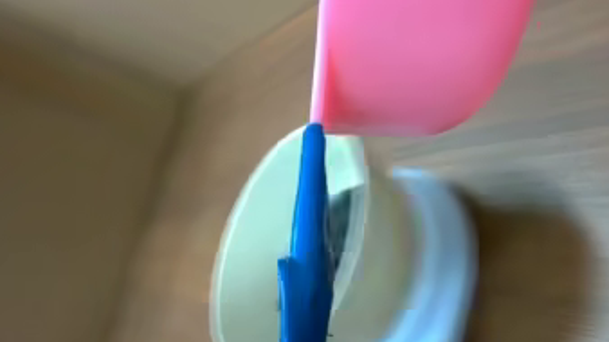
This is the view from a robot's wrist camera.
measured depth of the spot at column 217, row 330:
40.9 cm
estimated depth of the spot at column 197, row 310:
71.5 cm
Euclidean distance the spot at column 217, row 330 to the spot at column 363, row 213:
16.4 cm
